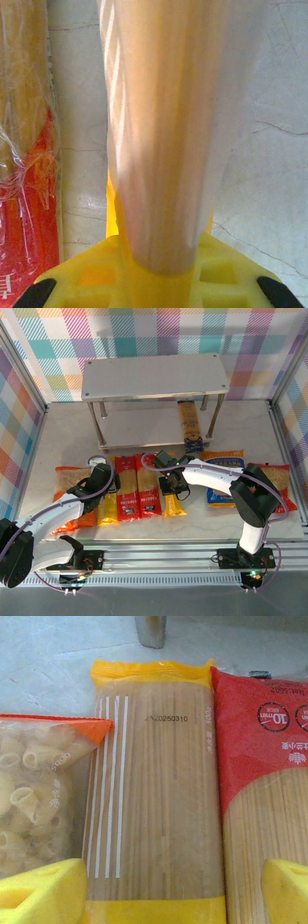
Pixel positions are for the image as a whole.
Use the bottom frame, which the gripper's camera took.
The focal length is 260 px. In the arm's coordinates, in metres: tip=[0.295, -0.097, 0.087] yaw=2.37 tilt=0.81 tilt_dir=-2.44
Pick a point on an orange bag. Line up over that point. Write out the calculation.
Orange bag: at (11, 801)
Spot straight below the gripper: (164, 872)
Offset right in the image ~ -0.075 m
Offset up in the image ~ 0.032 m
Image right, in the arm's axes = (cos(yaw), sin(yaw)) = (cos(2.37), sin(2.37)) = (-0.717, 0.697)
Image up, in the arm's axes = (-sin(yaw), cos(yaw)) = (-0.697, -0.717)
Move = offset right * image right + offset up * image up = -0.075 * (-0.717, 0.697) + 0.032 * (-0.697, -0.717) = (0.031, -0.075) m
Goal = tip + move = (0.295, -0.097) + (0.031, -0.075) = (0.326, -0.172) m
Length of the move = sqrt(0.031**2 + (-0.075)**2) = 0.081 m
Lined up to begin with (within 0.02 m)? 0.081 >= 0.02, so no
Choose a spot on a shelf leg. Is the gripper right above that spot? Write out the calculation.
Shelf leg: at (152, 629)
Spot straight below the gripper: (164, 872)
Offset right in the image ~ -0.010 m
Offset up in the image ~ 0.168 m
Image right, in the arm's axes = (cos(yaw), sin(yaw)) = (cos(2.37), sin(2.37)) = (-0.717, 0.697)
Image up, in the arm's axes = (-sin(yaw), cos(yaw)) = (-0.697, -0.717)
Move = offset right * image right + offset up * image up = -0.010 * (-0.717, 0.697) + 0.168 * (-0.697, -0.717) = (-0.110, -0.127) m
Goal = tip + move = (0.295, -0.097) + (-0.110, -0.127) = (0.185, -0.224) m
Length of the move = sqrt((-0.110)**2 + (-0.127)**2) = 0.168 m
Lined up (within 0.02 m)? 0.168 >= 0.02, so no
